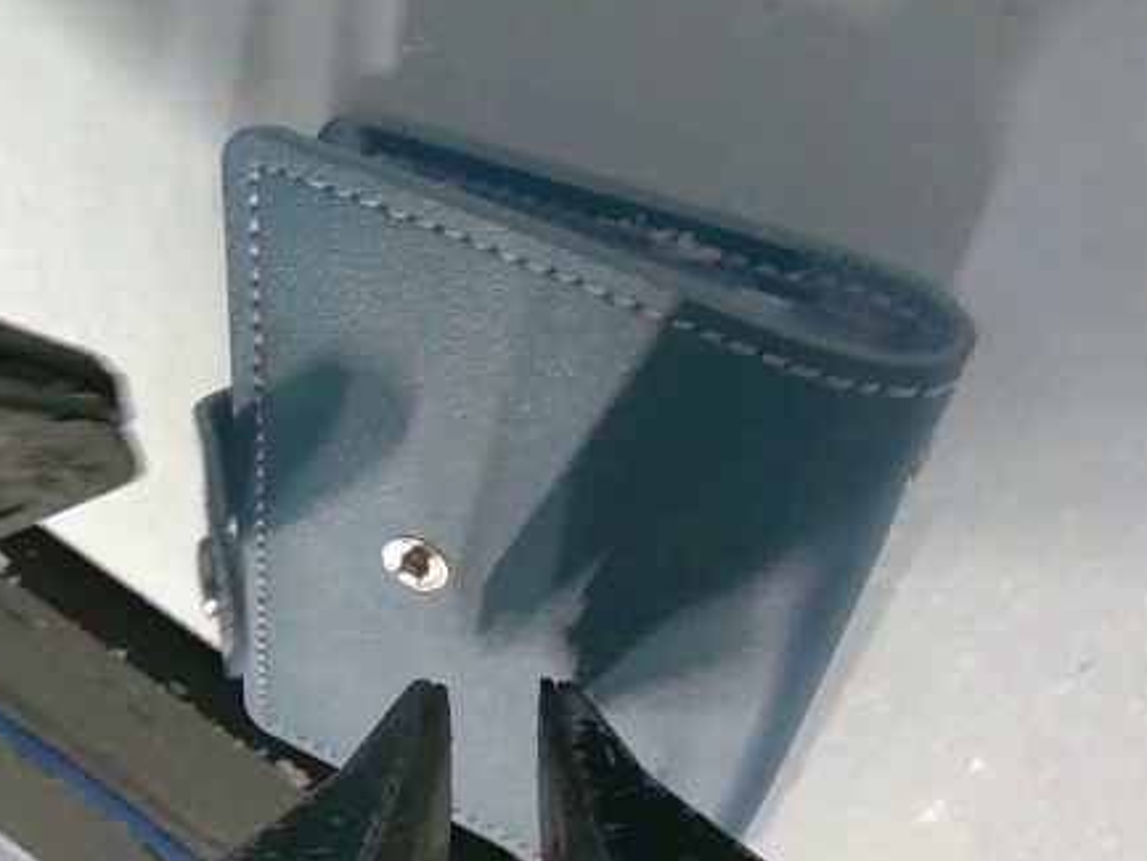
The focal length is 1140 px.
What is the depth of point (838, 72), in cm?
10.6
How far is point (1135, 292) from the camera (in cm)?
10.5
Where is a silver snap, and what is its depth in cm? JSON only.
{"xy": [414, 560], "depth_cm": 14.6}
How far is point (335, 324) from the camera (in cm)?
12.7
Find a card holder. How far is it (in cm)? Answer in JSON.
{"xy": [568, 422], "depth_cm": 12.2}
